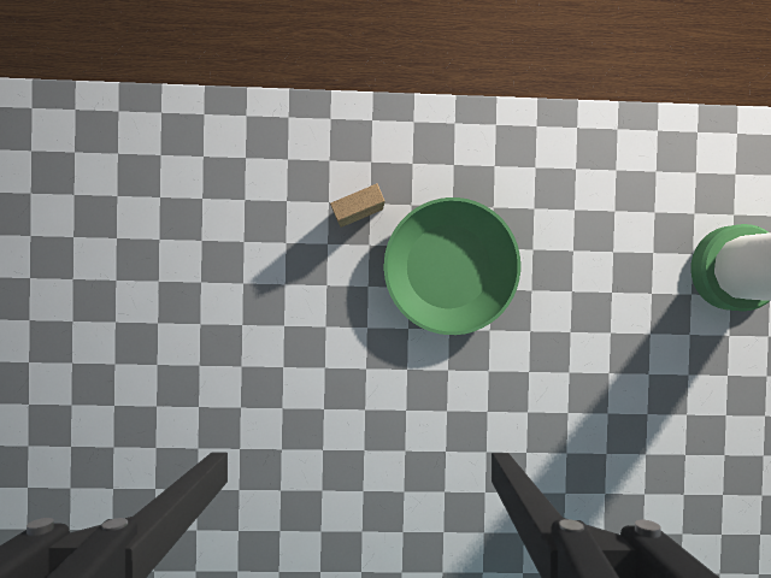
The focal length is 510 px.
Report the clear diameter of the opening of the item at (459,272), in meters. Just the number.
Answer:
0.129
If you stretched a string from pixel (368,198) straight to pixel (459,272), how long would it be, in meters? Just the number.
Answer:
0.130
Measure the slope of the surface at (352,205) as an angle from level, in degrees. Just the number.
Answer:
1
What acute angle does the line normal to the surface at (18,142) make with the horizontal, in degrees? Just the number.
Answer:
90
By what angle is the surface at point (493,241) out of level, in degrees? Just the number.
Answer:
40
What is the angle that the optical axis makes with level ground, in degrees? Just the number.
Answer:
88
